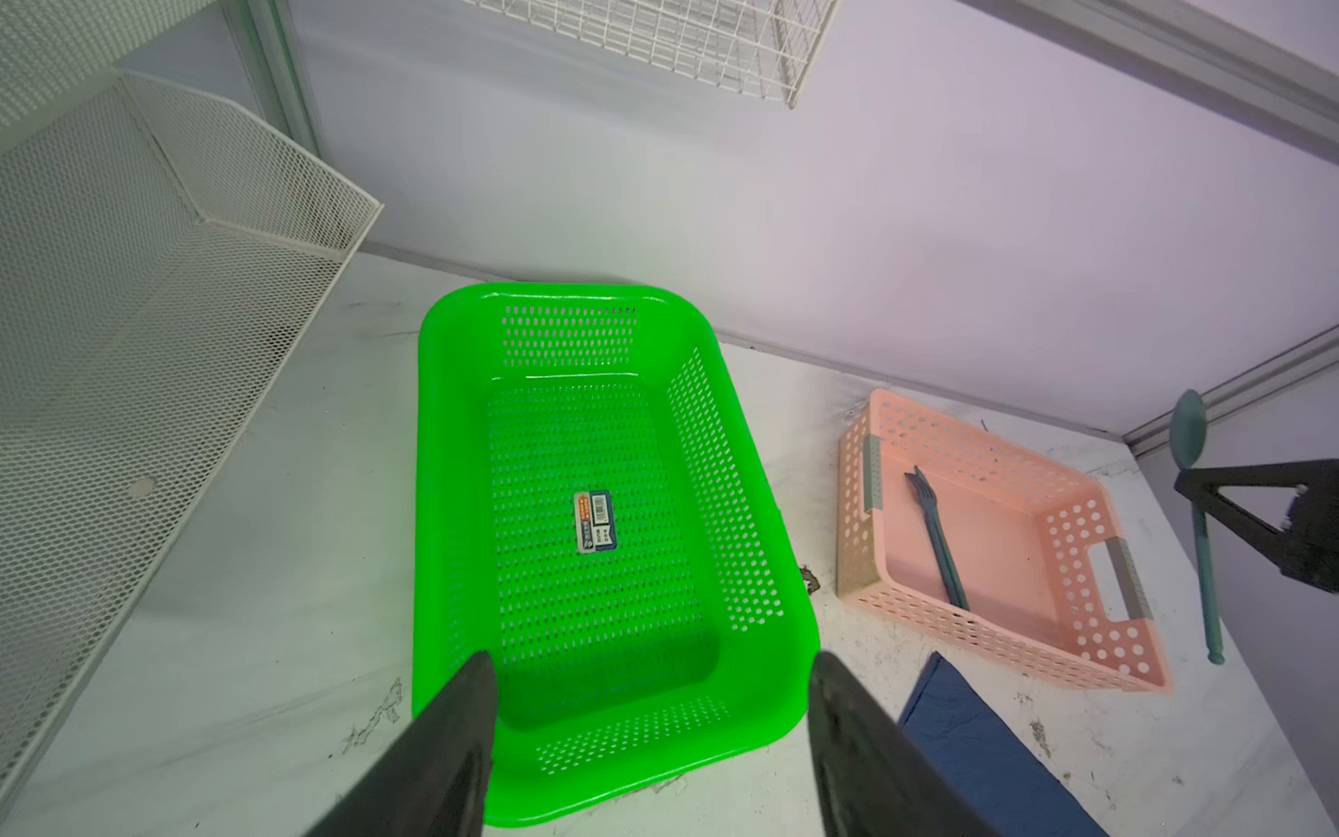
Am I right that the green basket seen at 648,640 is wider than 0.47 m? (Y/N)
N.
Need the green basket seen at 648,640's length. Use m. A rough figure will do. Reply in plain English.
I'd put the green basket seen at 648,640 at 0.37 m.
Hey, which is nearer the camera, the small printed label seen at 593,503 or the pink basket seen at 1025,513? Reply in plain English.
The small printed label, by the look of it.
